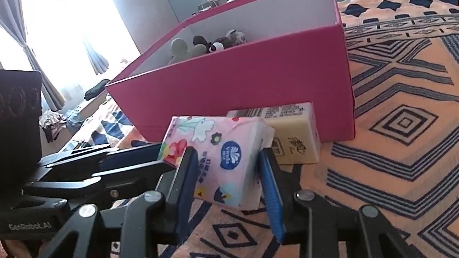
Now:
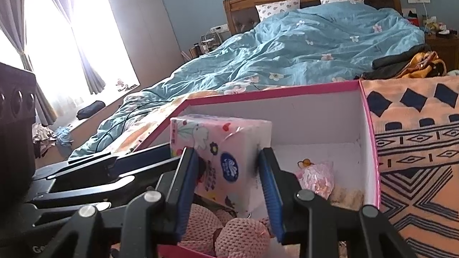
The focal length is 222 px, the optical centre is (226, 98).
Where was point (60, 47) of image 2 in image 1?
[62, 34]
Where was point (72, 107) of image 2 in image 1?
[79, 90]
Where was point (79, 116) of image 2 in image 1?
[87, 97]
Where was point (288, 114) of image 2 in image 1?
[272, 12]
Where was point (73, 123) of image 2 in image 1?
[82, 104]
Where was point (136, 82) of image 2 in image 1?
[138, 56]
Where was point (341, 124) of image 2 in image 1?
[319, 14]
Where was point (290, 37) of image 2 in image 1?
out of view
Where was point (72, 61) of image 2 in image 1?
[74, 45]
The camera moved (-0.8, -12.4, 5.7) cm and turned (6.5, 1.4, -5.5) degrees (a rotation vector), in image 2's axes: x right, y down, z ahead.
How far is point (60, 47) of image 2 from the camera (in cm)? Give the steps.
Match in image 1: (62, 34)
Lens distortion: too large to triangulate
Estimated depth ≈ 192.3 cm
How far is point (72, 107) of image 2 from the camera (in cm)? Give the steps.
Match in image 1: (79, 90)
Lens distortion: too large to triangulate
Estimated depth ≈ 208.8 cm
